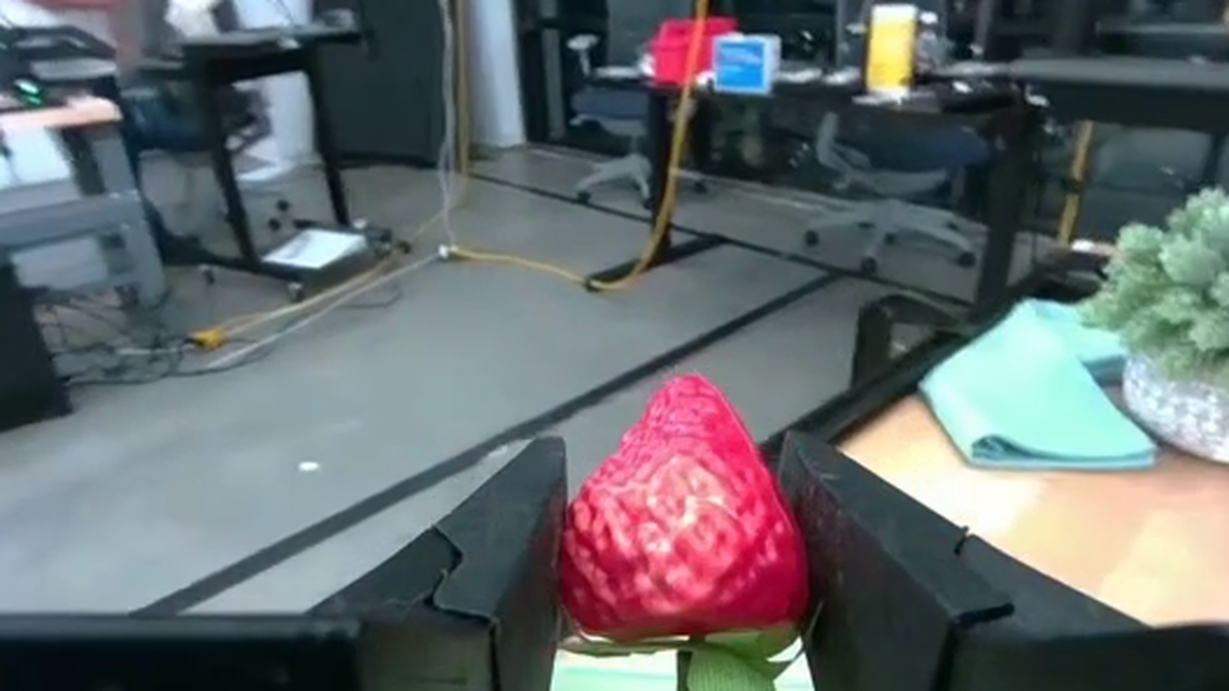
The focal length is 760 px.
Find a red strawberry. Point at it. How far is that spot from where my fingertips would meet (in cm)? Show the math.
Where the fingertips would meet: at (677, 476), depth ≈ 11.0 cm
Red strawberry: at (680, 547), depth ≈ 7.9 cm
Ahead = object depth − fingertip depth = 7.9 − 11.0 = -3.1 cm
Right of the fingertips ≈ -0.2 cm
Down from the fingertips ≈ 0.2 cm
Distance = √(ahead² + right² + down²) = √((-3.1)² + (-0.2)² + 0.2²) = 3.1 cm
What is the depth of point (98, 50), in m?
2.810
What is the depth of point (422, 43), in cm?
428.3
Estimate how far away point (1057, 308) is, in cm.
56.6
